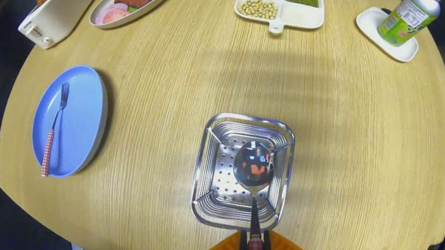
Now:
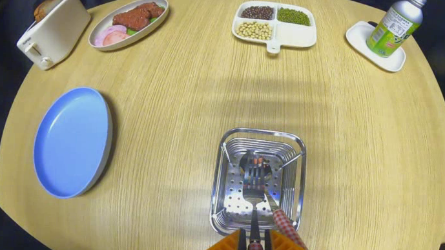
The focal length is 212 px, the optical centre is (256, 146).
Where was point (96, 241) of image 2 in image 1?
[89, 219]
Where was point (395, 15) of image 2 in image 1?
[411, 6]
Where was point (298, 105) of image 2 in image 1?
[297, 88]
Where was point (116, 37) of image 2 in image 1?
[117, 14]
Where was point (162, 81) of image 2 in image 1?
[159, 58]
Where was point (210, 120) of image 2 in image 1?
[204, 99]
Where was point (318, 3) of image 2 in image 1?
out of view
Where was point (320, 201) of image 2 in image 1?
[311, 190]
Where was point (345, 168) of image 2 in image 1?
[340, 158]
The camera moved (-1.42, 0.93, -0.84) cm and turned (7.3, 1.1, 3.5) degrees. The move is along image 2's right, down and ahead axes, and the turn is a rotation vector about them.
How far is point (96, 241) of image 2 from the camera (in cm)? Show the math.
In image 1: (89, 219)
Lens distortion: too large to triangulate
Depth by eye ≈ 22.1 cm
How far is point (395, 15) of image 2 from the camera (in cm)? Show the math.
In image 1: (411, 6)
Lens distortion: too large to triangulate
Depth by eye ≈ 22.9 cm
